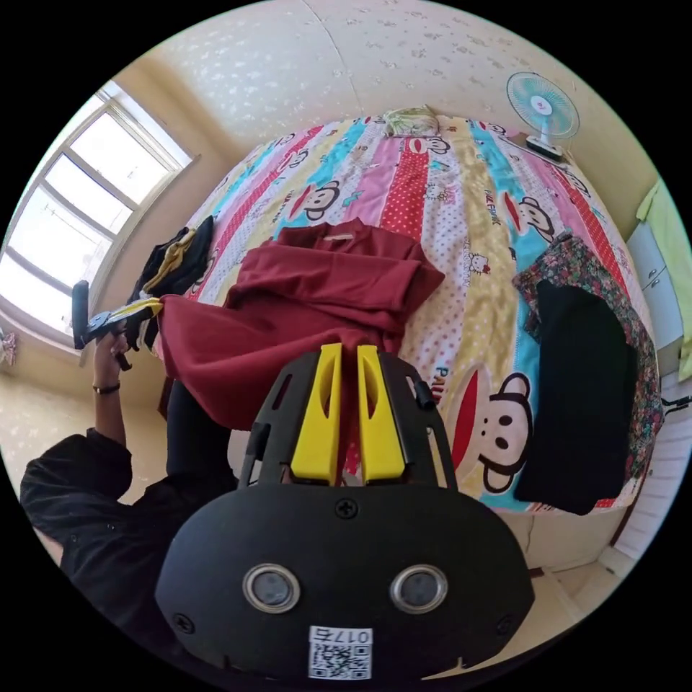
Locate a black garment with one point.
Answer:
[584, 389]

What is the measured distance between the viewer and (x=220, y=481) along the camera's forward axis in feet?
1.401

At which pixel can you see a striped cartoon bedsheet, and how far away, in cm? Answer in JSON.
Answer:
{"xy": [432, 187], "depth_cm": 43.1}

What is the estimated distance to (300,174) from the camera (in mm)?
640

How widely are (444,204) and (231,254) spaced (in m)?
0.690

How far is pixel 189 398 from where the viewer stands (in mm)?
493

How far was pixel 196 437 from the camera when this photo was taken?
1.487 ft

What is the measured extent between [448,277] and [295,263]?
0.335 meters

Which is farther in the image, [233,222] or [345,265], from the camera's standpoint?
[233,222]

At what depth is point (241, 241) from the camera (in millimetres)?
602

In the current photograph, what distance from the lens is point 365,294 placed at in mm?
365

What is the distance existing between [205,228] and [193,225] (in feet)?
1.195

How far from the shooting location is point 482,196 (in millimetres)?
379

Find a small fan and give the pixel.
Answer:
[542,108]

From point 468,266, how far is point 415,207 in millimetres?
225

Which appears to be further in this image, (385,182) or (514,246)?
(385,182)

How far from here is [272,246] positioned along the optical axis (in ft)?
1.498

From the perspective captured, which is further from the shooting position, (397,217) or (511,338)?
(397,217)

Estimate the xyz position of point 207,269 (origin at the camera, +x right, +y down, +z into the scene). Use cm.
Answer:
(-54.1, -32.8, 63.5)

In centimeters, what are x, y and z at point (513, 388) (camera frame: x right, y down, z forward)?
(28.7, 6.0, 27.5)

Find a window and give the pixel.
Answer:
[79, 224]
